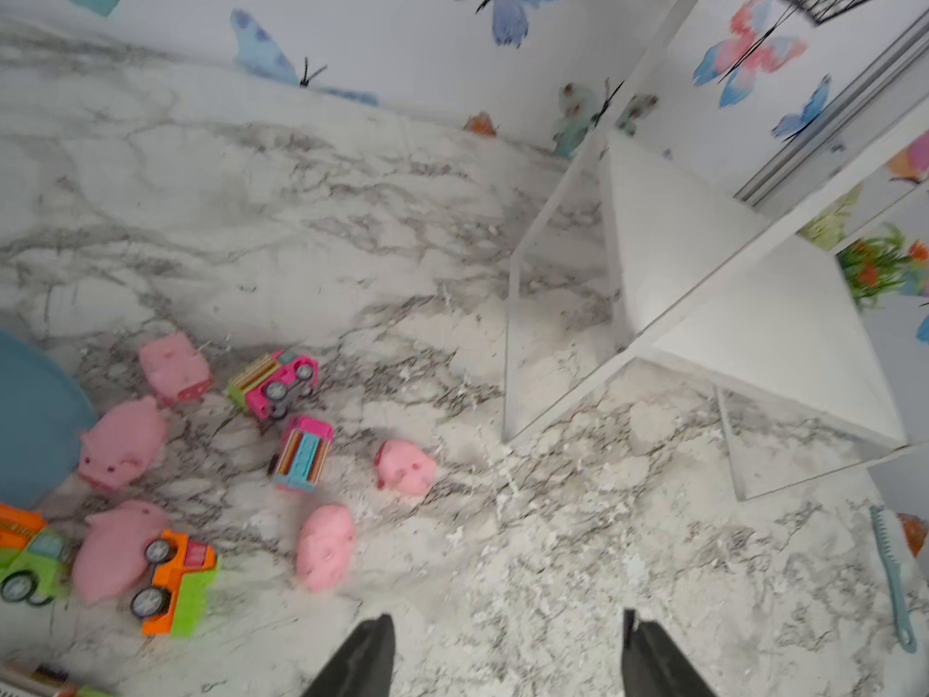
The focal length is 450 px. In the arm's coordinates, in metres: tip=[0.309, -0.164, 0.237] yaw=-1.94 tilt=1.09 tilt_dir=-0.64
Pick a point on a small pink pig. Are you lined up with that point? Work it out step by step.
Small pink pig: pixel (126, 437)
Where the gripper would land if lowered straight down: (333, 665)
Offset right in the picture ≈ -0.133 m
Offset up in the picture ≈ 0.100 m
Picture right, in the arm's axes = (cos(yaw), sin(yaw)) = (cos(-1.94), sin(-1.94)) = (-0.361, -0.933)
Picture up, in the arm's axes = (-sin(yaw), cos(yaw)) = (0.933, -0.361)
Move = offset right · picture right + offset up · picture up = -0.133 · (-0.361, -0.933) + 0.100 · (0.933, -0.361) = (0.141, 0.088) m
Target = tip + move = (0.309, -0.164) + (0.141, 0.088) = (0.450, -0.076) m
Distance to move = √(0.141² + 0.088²) = 0.166 m
Lined up (within 0.02 m)? 0.166 ≥ 0.02, so no
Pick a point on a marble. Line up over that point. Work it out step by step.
Marble: pixel (104, 197)
Where the gripper would land if lowered straight down: (333, 665)
Offset right in the picture ≈ -0.209 m
Offset up in the picture ≈ 0.266 m
Picture right, in the arm's axes = (cos(yaw), sin(yaw)) = (cos(-1.94), sin(-1.94)) = (-0.361, -0.933)
Picture up, in the arm's axes = (-sin(yaw), cos(yaw)) = (0.933, -0.361)
Move = offset right · picture right + offset up · picture up = -0.209 · (-0.361, -0.933) + 0.266 · (0.933, -0.361) = (0.324, 0.099) m
Target = tip + move = (0.309, -0.164) + (0.324, 0.099) = (0.633, -0.065) m
Distance to move = √(0.324² + 0.099²) = 0.339 m
Lined up to begin with (within 0.02 m)? 0.339 ≥ 0.02, so no
